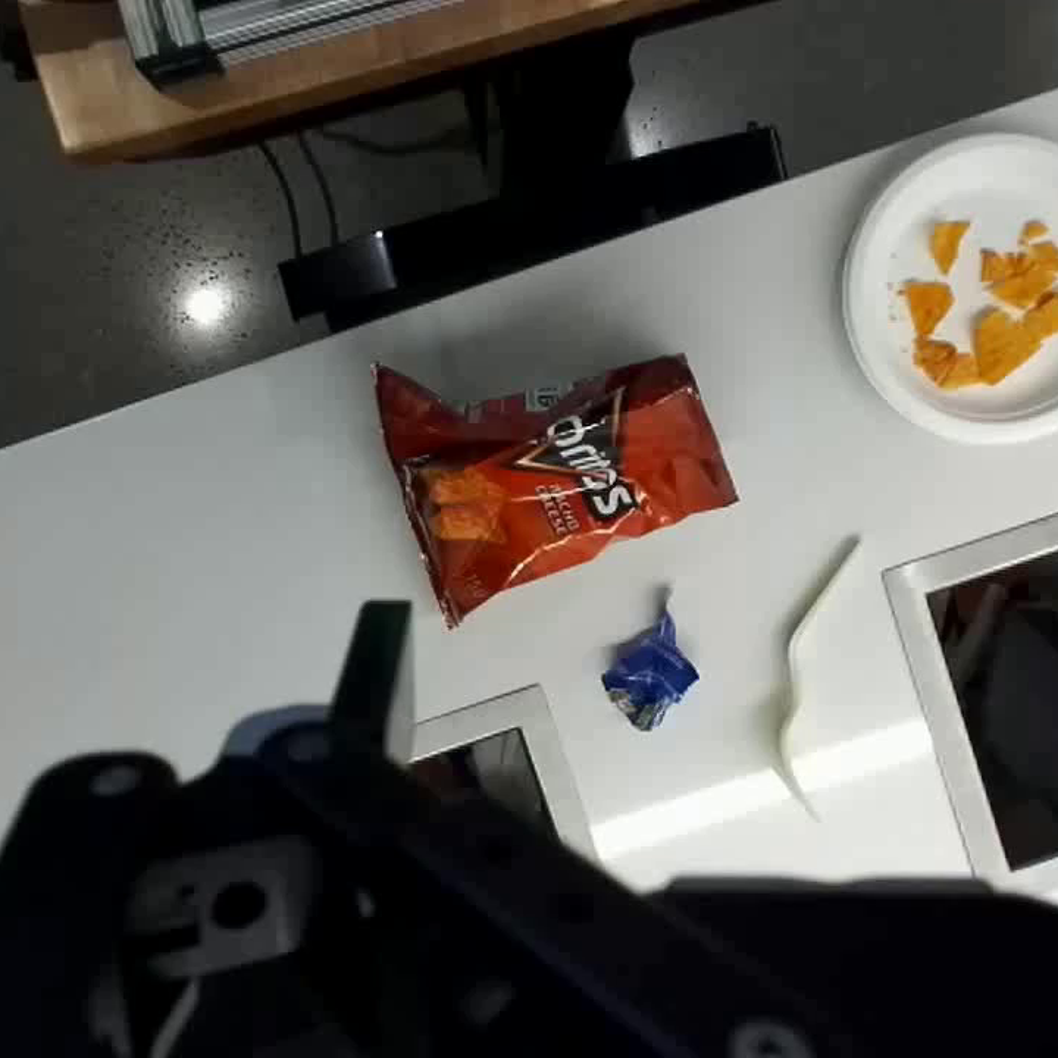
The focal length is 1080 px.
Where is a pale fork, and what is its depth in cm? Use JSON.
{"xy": [801, 661], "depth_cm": 55.4}
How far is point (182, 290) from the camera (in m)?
1.434
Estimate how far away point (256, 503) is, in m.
0.551
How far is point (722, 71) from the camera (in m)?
1.430
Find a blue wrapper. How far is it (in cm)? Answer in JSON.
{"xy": [650, 675], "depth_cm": 54.7}
